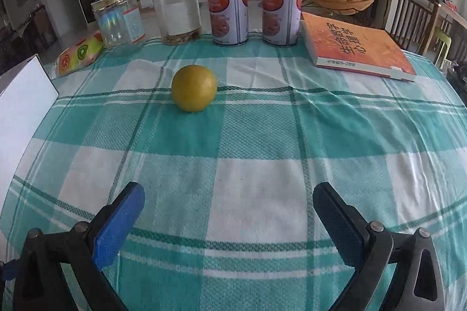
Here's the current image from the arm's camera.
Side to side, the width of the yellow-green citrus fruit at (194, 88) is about 4.9 cm.
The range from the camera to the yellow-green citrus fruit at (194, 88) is 19.4 cm.
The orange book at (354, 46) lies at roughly 25.7 cm from the camera.
